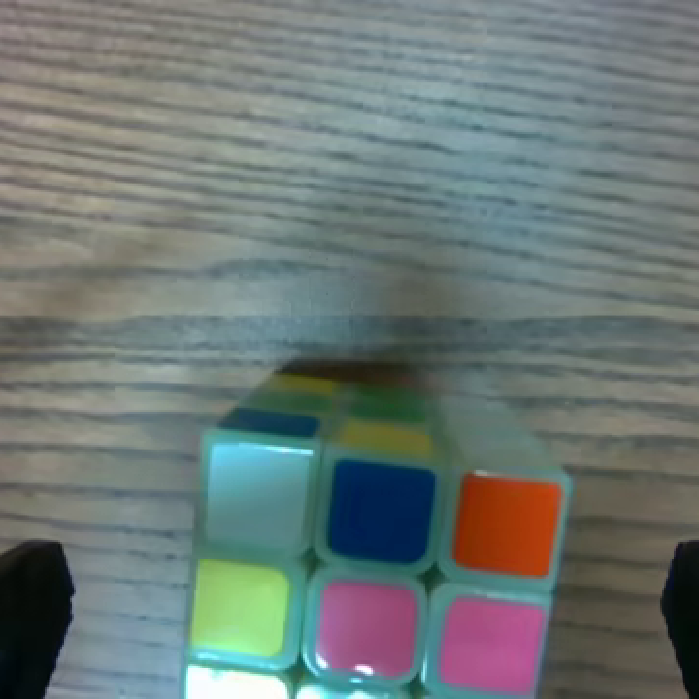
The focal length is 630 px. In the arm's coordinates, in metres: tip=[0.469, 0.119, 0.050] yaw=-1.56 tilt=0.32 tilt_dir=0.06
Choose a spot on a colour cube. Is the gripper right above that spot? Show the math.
Colour cube: at (383, 515)
Where the gripper would land: (356, 573)
Error right in the image ≈ 0.004 m
Error up in the image ≈ 0.009 m
Image right, in the arm's axes = (cos(yaw), sin(yaw)) = (cos(-1.56), sin(-1.56)) = (0.011, -1.000)
Image up, in the arm's axes = (-sin(yaw), cos(yaw)) = (1.000, 0.011)
Move = error right × image right + error up × image up = 0.004 × (0.011, -1.000) + 0.009 × (1.000, 0.011) = (0.009, -0.004) m
Target = tip + move = (0.469, 0.119) + (0.009, -0.004) = (0.478, 0.115) m
Length of the move = √(0.009² + (-0.004)²) = 0.010 m
Lined up (within 0.02 m)? 0.010 < 0.02, so yes
